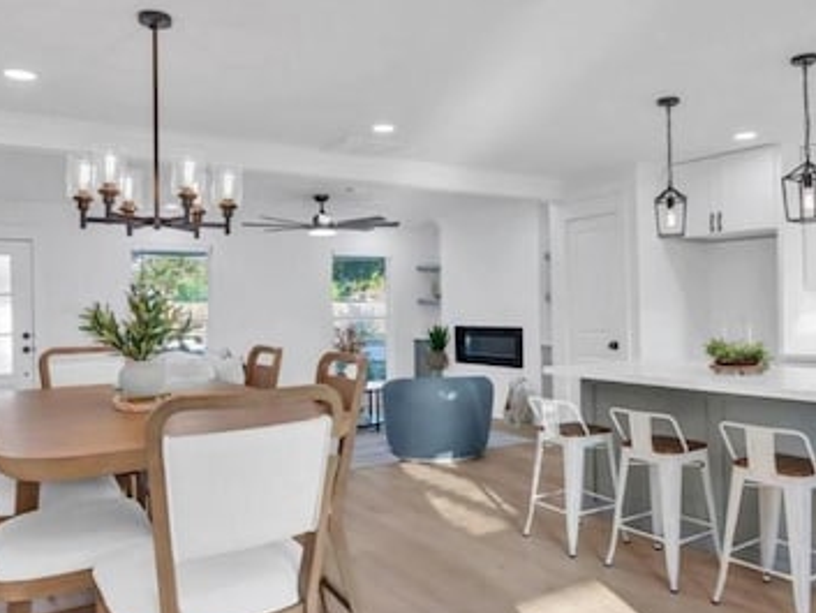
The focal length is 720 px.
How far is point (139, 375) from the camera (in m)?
2.771
